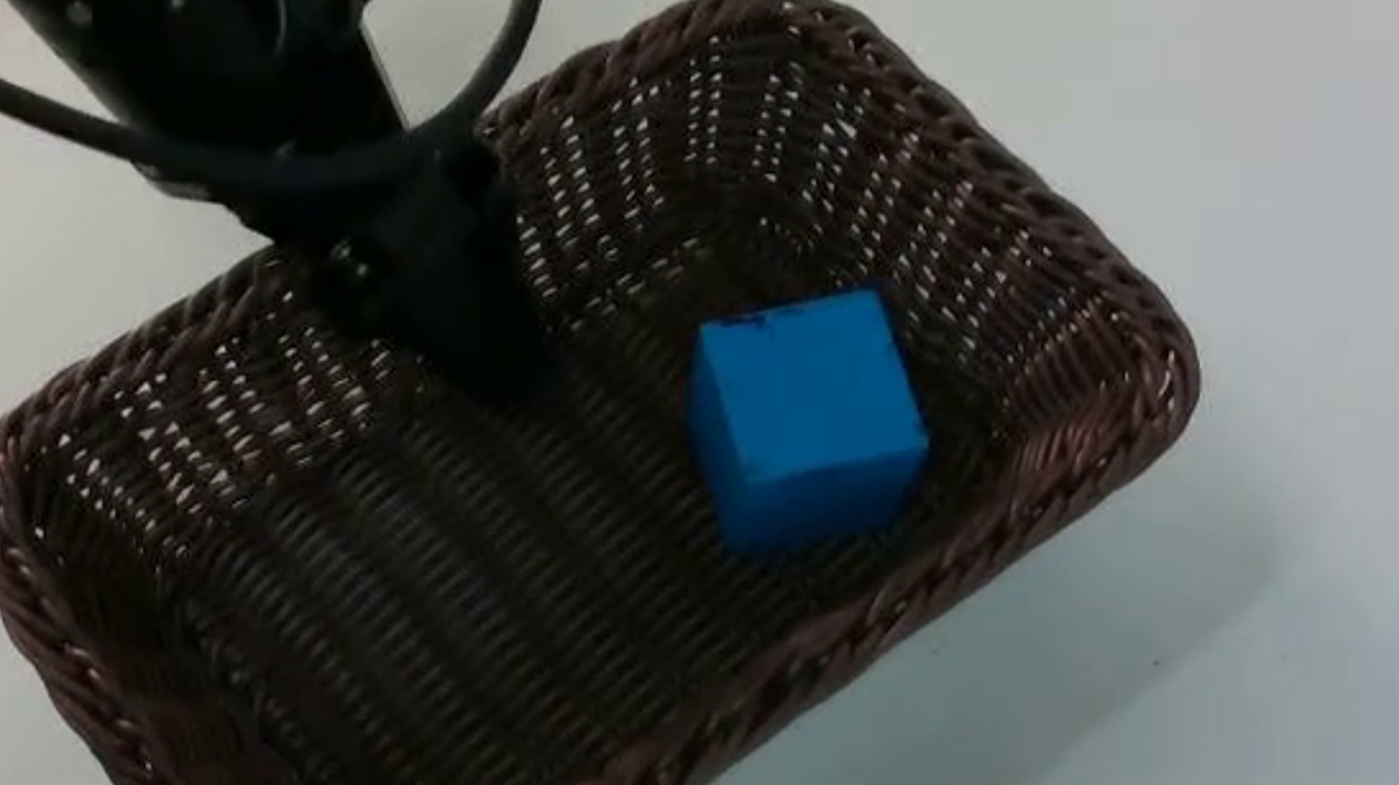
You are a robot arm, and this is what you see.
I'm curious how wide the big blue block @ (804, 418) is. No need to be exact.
6 cm
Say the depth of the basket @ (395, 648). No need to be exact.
44 cm
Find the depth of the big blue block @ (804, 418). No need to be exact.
41 cm
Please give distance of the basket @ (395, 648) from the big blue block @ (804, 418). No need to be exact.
13 cm
